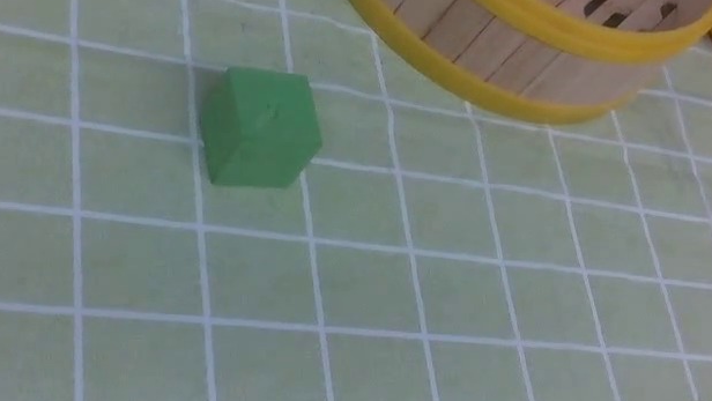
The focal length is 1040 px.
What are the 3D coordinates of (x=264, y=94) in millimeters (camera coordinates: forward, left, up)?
(423, 37, 43)

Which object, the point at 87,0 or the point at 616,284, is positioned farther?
the point at 616,284

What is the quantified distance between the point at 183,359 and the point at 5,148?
105mm

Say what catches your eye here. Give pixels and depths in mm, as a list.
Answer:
- basket [498,46]: 507 mm

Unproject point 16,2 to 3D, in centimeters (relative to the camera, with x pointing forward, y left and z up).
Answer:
(42.5, 13.8, 8.0)

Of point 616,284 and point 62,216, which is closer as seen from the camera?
point 62,216

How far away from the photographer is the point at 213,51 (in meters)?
0.47

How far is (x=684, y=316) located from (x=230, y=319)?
26.2cm

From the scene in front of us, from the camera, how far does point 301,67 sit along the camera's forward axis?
1.614 feet

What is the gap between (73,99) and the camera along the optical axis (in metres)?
0.42

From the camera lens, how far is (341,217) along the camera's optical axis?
0.46 metres

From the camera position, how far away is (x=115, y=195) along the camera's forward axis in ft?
1.33

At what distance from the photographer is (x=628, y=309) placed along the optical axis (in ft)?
1.73

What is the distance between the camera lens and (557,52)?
20.09 inches

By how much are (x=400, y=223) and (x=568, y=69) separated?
0.399ft

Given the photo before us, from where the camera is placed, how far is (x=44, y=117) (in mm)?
407

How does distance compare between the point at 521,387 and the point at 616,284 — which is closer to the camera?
the point at 521,387

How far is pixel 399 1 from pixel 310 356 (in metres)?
0.18
